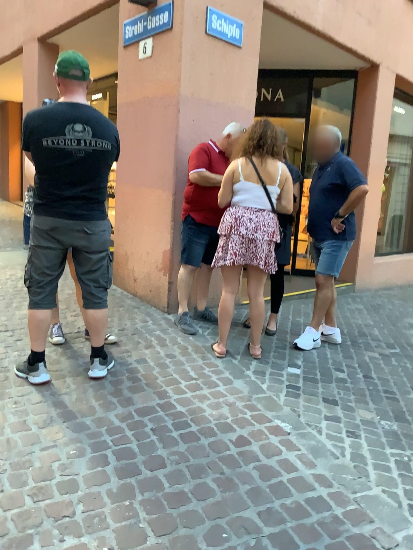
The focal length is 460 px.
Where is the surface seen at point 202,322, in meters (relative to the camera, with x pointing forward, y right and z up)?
(3.74, -0.03, -0.44)

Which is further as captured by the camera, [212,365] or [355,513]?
[212,365]

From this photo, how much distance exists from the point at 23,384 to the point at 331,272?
7.70ft

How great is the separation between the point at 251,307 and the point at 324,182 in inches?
44.6

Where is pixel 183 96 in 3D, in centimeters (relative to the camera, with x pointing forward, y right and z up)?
(370, -18, 139)

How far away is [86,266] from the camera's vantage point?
259 cm

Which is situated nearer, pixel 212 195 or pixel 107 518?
pixel 107 518

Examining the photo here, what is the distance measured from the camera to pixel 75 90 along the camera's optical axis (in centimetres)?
231

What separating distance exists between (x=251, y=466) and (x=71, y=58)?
2081 millimetres

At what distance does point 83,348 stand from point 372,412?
5.83ft

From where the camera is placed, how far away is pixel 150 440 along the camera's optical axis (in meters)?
2.05

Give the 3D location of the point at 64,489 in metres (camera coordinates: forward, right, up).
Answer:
(1.71, -0.53, -0.82)

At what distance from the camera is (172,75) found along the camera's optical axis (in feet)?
12.3

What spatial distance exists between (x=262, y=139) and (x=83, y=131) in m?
1.22

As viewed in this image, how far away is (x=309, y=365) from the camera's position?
10.1ft

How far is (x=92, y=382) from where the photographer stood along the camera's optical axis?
2.55 meters

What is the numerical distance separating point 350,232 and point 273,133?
1.00 meters

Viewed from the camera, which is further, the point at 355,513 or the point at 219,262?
the point at 219,262

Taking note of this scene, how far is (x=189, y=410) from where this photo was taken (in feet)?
7.65

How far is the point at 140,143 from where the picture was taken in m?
4.14

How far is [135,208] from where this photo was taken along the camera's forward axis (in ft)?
13.9

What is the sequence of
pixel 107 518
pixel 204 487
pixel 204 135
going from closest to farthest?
pixel 107 518 → pixel 204 487 → pixel 204 135

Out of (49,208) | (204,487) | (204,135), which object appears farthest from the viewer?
(204,135)
